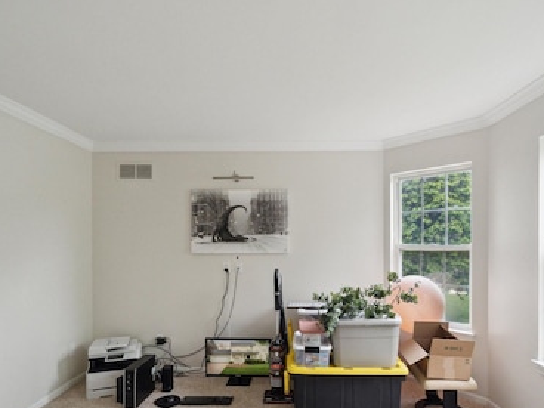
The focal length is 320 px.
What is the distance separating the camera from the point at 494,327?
7.83 ft

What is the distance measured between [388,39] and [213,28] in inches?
35.0

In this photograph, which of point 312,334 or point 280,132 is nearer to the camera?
point 312,334

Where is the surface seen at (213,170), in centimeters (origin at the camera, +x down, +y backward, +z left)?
(-31, -352, 59)

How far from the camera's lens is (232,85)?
7.55 feet

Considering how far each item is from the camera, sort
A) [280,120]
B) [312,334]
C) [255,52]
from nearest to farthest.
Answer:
1. [255,52]
2. [312,334]
3. [280,120]

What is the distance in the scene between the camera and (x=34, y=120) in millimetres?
2884

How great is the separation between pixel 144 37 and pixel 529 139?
253 cm

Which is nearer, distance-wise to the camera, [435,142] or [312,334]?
[312,334]

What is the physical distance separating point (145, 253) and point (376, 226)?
2472 millimetres

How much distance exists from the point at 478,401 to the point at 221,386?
231cm

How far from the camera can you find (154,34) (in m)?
1.79

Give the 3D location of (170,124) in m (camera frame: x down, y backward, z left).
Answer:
(-0.68, -3.09, 0.89)

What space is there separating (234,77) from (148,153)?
5.79 feet

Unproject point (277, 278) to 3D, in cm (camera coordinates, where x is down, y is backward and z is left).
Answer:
(64, -257, -6)

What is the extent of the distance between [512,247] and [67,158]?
155 inches

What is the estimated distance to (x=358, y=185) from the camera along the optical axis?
3.37 metres

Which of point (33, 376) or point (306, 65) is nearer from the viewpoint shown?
point (306, 65)

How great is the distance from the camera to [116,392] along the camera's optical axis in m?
2.75

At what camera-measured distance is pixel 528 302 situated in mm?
2055

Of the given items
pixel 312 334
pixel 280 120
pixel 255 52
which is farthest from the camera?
pixel 280 120

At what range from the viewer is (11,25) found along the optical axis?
5.81 ft

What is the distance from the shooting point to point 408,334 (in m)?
2.73
